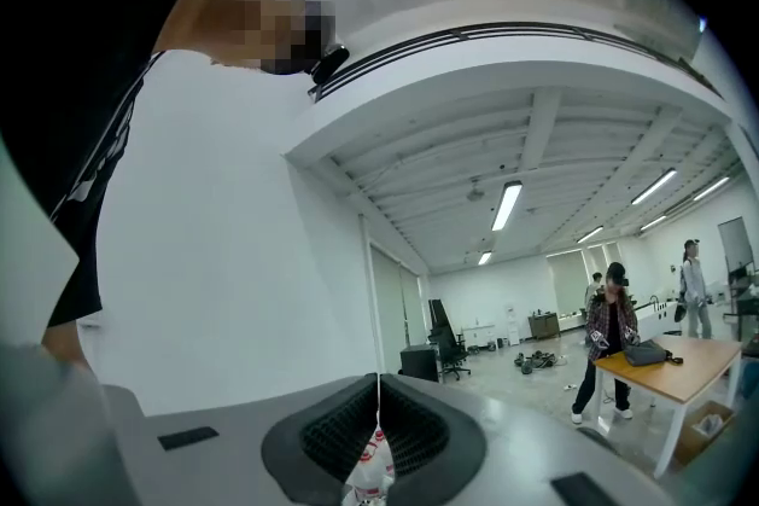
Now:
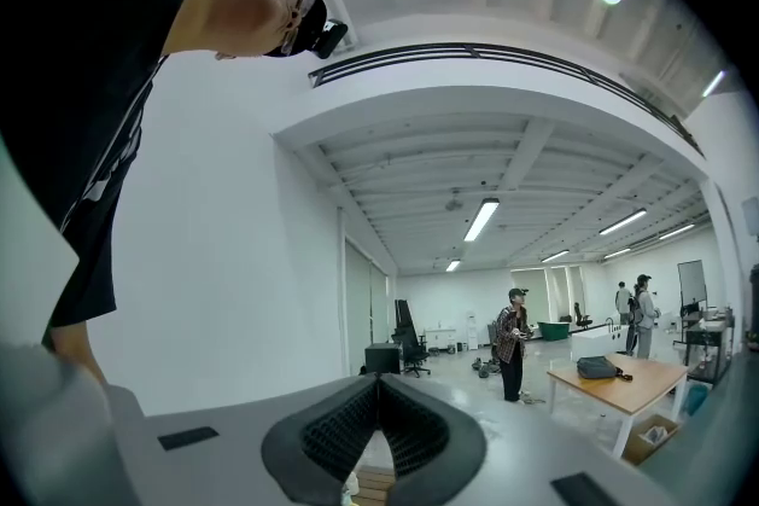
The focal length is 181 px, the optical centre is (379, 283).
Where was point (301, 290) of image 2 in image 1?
[331, 299]
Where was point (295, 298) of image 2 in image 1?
[325, 308]
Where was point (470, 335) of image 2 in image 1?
[510, 329]
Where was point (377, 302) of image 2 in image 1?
[410, 304]
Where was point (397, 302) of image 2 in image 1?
[431, 302]
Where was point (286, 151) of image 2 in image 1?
[300, 168]
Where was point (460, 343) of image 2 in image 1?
[500, 339]
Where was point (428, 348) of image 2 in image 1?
[468, 347]
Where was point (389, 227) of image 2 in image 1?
[413, 227]
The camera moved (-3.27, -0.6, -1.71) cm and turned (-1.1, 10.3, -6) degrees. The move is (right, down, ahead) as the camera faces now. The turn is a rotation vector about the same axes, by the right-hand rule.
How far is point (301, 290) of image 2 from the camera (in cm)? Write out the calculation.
In image 1: (331, 299)
Lens distortion: small
Without the rotation = (331, 299) rotated by (1.1, -10.3, 6) degrees = (293, 289)
Shift in x = 293 - 301 = -8 px, too small to triangulate
Depth by eye ≈ 126.0 cm
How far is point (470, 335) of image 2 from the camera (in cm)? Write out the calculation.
In image 1: (510, 329)
Lens distortion: too large to triangulate
Depth by eye ≈ 477.6 cm
